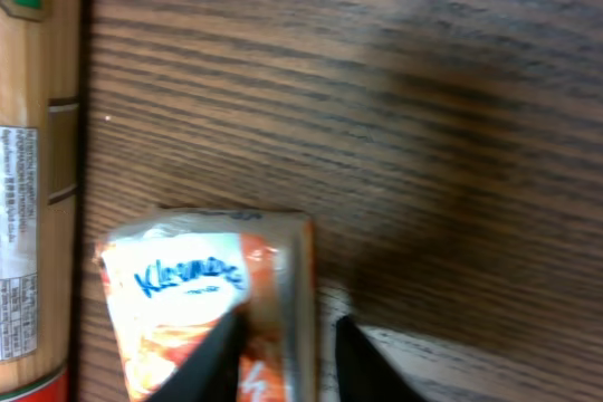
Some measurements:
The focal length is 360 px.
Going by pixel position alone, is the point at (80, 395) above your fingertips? No.
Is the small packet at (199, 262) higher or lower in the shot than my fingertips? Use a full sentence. The small packet at (199, 262) is higher in the shot.
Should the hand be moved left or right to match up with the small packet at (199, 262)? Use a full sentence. Aligning the TCP with the small packet at (199, 262) requires a shift to the left.
